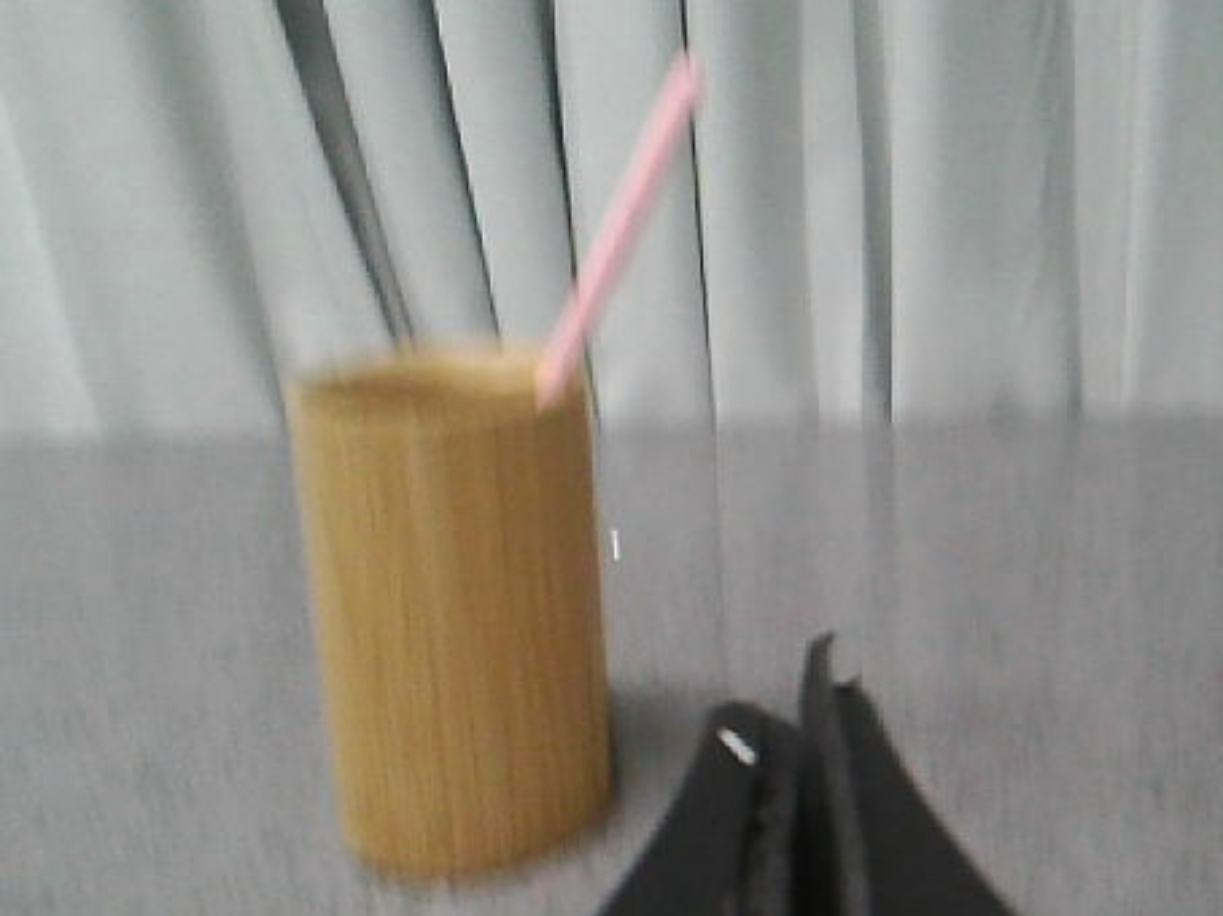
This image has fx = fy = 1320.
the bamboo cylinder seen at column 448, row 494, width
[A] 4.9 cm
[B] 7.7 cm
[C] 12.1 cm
B
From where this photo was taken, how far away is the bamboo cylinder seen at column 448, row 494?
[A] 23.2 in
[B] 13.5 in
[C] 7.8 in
B
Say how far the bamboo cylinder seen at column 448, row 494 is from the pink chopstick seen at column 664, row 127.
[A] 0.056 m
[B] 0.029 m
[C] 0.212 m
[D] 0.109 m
D
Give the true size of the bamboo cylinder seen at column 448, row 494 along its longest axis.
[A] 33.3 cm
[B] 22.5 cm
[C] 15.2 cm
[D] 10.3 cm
C
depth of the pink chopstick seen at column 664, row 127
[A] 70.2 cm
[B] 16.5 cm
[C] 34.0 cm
C
